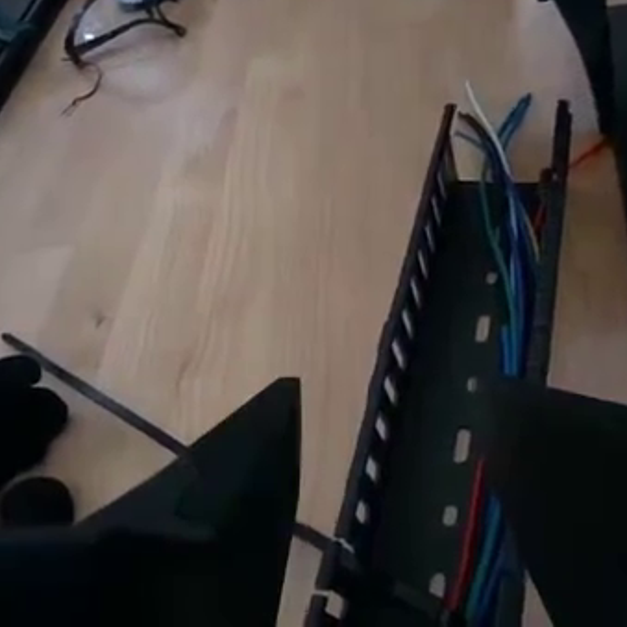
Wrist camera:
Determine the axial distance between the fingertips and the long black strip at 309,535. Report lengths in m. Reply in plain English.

Depth-wise, along the approach, the long black strip at 309,535 lies in front of the fingers by 0.071 m.

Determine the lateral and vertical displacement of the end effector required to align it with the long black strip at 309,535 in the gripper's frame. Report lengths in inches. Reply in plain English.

The sideways and vertical offset from the gripper's axis to the long black strip at 309,535 is 0.8 in to the left and 3.7 in down.

